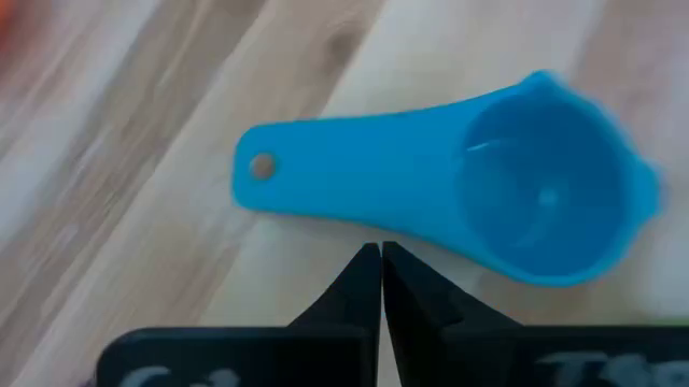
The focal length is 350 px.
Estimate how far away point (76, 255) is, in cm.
12.6
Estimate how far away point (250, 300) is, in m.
0.129
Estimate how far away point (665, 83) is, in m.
0.160
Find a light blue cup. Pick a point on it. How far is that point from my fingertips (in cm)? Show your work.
Where the fingertips would meet: pixel (380, 258), depth: about 11.0 cm
Light blue cup: pixel (503, 173), depth: about 13.8 cm
Ahead = object depth - fingertip depth = 13.8 - 11.0 = 2.8 cm
Right of the fingertips: about 5.1 cm
Down from the fingertips: about -2.9 cm
Straight-line distance = sqrt(ahead^2 + right^2 + down^2) = sqrt(2.8^2 + 5.1^2 + (-2.9)^2) = 6.5 cm
